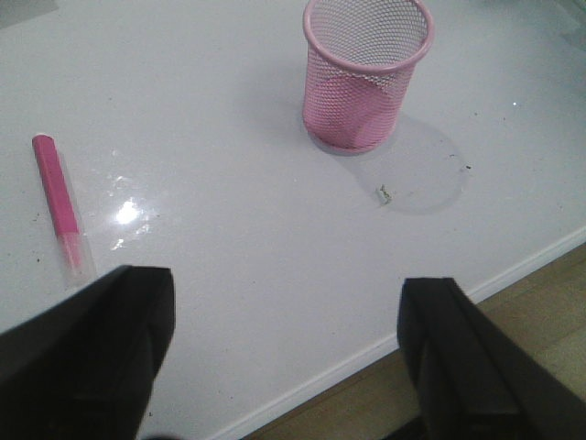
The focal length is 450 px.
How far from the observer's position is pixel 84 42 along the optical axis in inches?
16.64

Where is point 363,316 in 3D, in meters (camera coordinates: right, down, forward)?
(0.048, 0.081, 0.311)

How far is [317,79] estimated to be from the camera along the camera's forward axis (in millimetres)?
321

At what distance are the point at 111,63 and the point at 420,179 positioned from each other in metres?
0.29

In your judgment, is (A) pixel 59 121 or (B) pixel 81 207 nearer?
(B) pixel 81 207

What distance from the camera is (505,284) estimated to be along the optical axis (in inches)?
12.79

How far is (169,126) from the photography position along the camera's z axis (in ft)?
1.25

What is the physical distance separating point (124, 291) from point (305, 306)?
22.5 cm

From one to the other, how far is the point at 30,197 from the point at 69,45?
0.524 feet

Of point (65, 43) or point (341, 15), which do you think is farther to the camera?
point (65, 43)

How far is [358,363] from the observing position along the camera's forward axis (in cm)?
29.7

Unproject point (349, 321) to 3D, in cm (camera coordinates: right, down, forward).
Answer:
(3.8, 8.4, 30.9)

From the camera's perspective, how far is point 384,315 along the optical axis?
1.022 feet

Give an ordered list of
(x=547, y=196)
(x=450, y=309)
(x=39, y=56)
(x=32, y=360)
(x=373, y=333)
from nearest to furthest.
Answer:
(x=32, y=360) < (x=450, y=309) < (x=373, y=333) < (x=547, y=196) < (x=39, y=56)

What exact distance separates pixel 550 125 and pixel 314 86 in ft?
0.71

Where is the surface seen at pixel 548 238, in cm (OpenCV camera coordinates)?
(19.2, 2.9, 34.2)

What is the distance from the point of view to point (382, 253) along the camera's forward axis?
333mm

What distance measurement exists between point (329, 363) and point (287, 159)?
16.0 centimetres

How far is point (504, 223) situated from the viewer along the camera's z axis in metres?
0.35

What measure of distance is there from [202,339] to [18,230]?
162 millimetres

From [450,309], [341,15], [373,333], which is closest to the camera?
[450,309]

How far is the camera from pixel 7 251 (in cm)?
32.7

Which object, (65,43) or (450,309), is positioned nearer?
(450,309)
